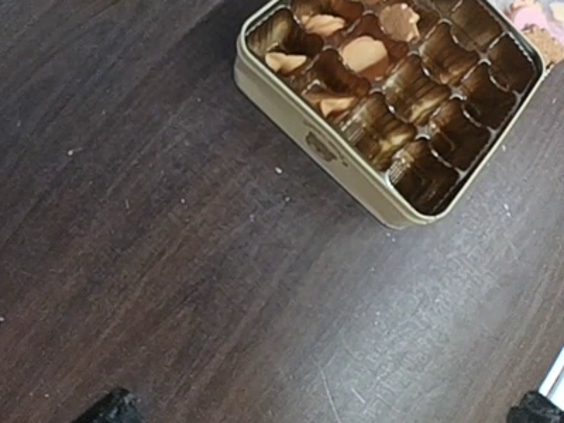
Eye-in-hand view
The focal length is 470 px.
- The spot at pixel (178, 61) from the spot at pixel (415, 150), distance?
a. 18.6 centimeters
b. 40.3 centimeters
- a.
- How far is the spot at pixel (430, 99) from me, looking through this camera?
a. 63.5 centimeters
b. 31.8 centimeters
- b.
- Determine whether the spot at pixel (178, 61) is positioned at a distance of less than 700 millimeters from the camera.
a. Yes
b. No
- a.
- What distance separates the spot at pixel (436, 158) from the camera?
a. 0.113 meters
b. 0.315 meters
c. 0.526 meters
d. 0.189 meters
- b.
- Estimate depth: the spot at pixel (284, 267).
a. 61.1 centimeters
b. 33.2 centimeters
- b.
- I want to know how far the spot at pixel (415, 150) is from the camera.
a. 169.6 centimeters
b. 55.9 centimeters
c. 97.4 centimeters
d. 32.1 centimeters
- d.
